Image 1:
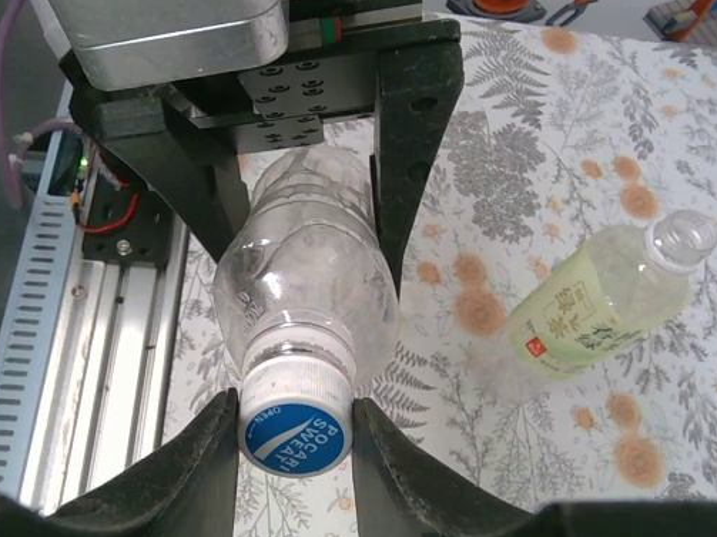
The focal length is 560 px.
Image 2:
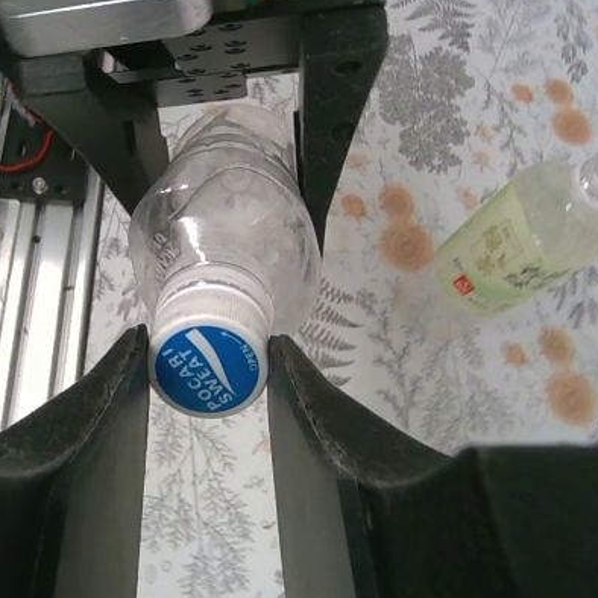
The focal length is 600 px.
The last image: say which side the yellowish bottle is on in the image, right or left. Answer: right
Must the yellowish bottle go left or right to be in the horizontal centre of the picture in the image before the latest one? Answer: left
